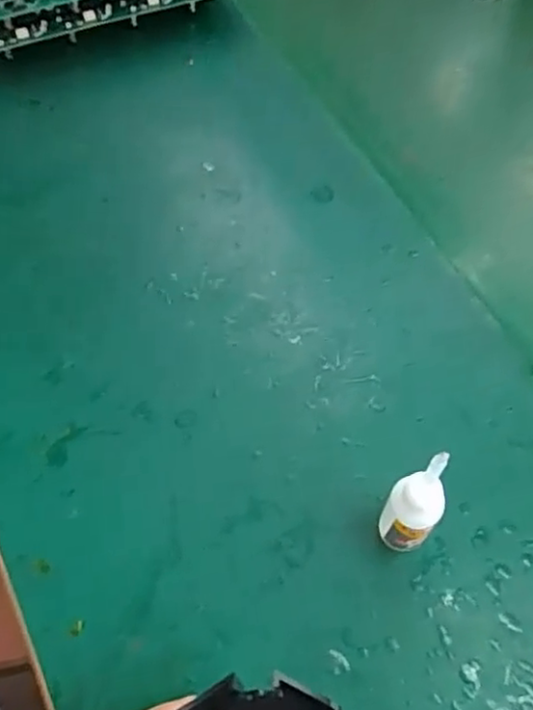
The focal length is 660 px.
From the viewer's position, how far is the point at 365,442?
1.162 ft

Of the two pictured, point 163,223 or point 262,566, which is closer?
point 262,566

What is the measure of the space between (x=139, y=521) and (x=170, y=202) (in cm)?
21.5

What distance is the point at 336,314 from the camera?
1.292 feet

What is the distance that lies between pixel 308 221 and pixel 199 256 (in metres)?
0.077

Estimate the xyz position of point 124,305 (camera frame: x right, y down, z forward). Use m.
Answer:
(-0.085, -0.029, 0.403)

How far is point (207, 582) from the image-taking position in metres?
0.318

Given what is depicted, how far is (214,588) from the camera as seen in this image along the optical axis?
0.317 m

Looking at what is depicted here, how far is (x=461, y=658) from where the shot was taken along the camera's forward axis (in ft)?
0.977

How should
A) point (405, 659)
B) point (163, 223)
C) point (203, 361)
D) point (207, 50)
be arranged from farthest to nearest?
point (207, 50)
point (163, 223)
point (203, 361)
point (405, 659)

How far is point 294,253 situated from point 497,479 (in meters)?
0.182

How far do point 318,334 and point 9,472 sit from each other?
18.3 cm

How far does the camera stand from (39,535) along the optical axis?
0.333 metres

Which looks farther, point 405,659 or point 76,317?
point 76,317

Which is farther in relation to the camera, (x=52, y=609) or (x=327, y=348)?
(x=327, y=348)

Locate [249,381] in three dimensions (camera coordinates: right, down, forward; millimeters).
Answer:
(-9, 15, 371)

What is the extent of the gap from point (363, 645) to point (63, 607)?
0.141 m

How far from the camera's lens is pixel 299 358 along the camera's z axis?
0.378 metres

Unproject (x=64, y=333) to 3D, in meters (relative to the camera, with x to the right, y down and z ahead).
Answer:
(-0.118, -0.012, 0.395)

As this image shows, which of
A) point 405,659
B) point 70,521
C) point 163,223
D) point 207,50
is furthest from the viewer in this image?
point 207,50

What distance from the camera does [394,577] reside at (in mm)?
317

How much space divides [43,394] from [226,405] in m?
0.100

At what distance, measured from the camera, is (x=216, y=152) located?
1.524 feet
